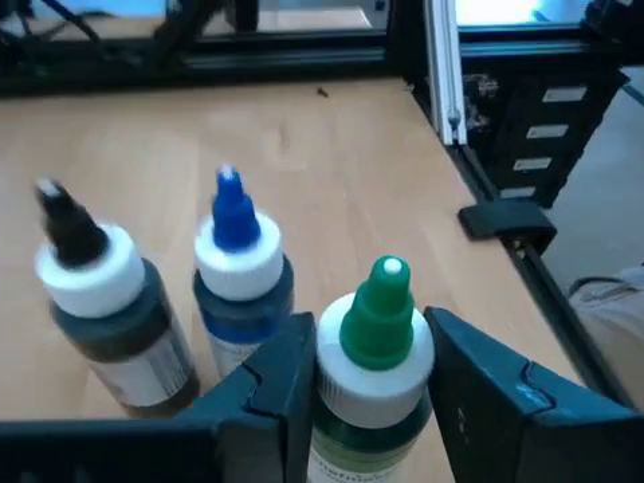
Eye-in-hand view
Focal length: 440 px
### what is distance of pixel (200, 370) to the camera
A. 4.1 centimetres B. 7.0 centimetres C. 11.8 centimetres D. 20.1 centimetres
D

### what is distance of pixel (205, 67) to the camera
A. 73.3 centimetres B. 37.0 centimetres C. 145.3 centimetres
B

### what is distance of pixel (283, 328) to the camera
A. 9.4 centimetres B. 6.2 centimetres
A

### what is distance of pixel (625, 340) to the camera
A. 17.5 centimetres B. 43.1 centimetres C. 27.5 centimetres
B

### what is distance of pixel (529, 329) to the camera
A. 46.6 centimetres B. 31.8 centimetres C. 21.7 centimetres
C

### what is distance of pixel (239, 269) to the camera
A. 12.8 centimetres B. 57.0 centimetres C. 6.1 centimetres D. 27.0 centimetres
A

